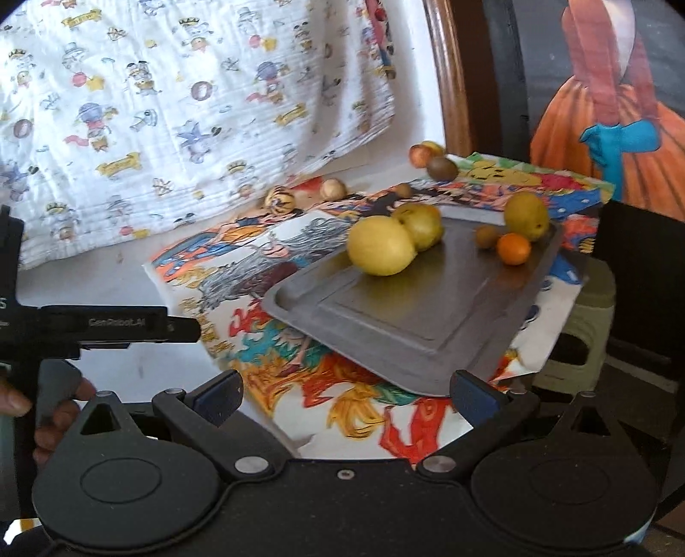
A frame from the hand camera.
**Question:** How far into the scene is the big yellow lemon near x=380, y=245, counting from the camera in cm? Roughly is fine.
**Answer:** Around 27 centimeters

**Question:** What's the 3D distance the green-yellow fruit near x=422, y=225 to the small brown fruit near x=487, y=237 in cm? Roughly is fine.
**Answer:** Around 7 centimeters

**Question:** What's the depth of the small brown fruit near x=487, y=237 in this frame in cm? Roughly is fine.
**Answer:** Around 30 centimeters

**Question:** What's the depth of the printed white cloth near x=180, y=107 in this frame in cm? Roughly is fine.
**Answer:** Around 38 centimeters

**Question:** I'm trying to figure out how much farther back the green stool near x=578, y=347 is than the green-yellow fruit near x=422, y=225. Any idea in cm? Roughly is fine.
**Answer:** Around 36 centimeters

**Question:** nearer the camera? the grey metal tray near x=411, y=326 or the kiwi near x=443, y=168
**Answer:** The grey metal tray

**Question:** If you stretched a string from the green stool near x=578, y=347 straight to point x=607, y=273, how long would it be in cm? Roughly is fine.
**Answer:** Around 22 centimeters

